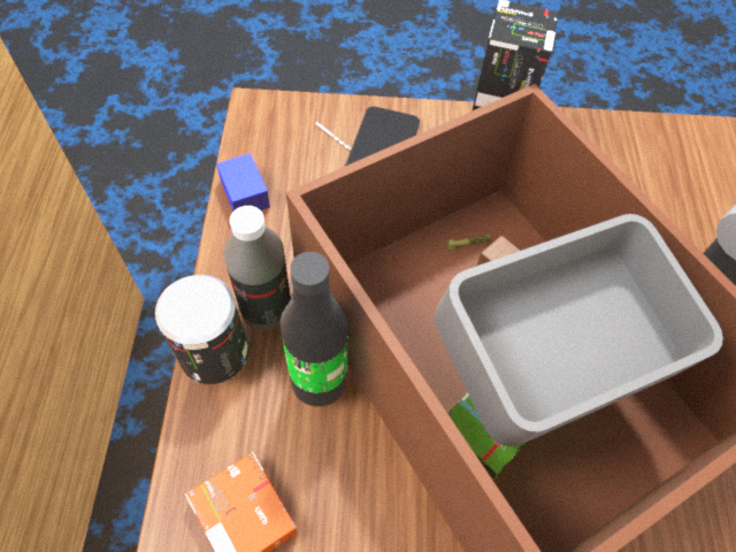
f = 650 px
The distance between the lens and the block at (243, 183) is seventy-nine centimetres.
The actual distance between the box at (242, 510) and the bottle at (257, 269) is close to twenty-two centimetres.
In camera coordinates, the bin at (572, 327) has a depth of fifty-nine centimetres.
